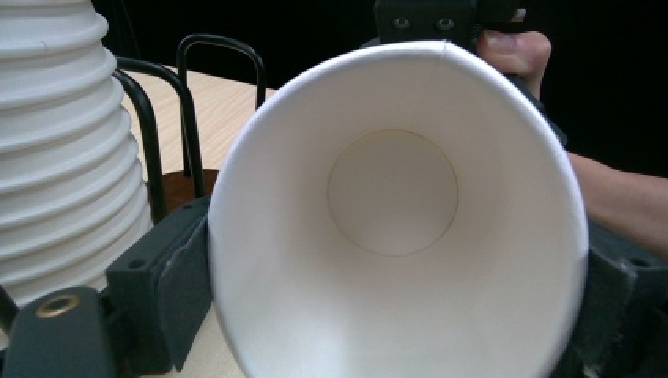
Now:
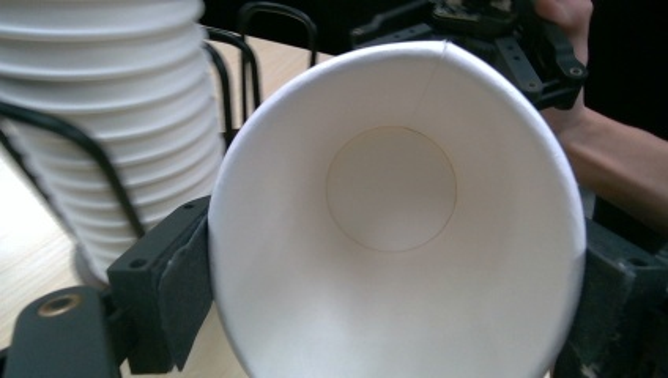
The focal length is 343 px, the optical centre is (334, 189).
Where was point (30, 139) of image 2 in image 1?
out of view
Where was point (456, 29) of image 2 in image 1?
hidden
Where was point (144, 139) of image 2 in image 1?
[15, 195]
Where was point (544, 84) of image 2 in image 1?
hidden
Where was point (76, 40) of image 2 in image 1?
out of view
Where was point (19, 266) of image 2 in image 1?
out of view
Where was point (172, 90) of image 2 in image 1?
[58, 131]
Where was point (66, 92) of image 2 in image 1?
out of view
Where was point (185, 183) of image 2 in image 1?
[86, 247]
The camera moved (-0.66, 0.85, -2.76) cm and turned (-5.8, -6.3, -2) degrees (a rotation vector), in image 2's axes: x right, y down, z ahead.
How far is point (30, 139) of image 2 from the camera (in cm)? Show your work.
Match in image 1: out of view, so can't triangulate
Depth by eye ≈ 13.5 cm
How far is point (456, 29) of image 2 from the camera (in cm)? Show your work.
Match in image 1: hidden, so can't triangulate
Depth by eye ≈ 20.2 cm
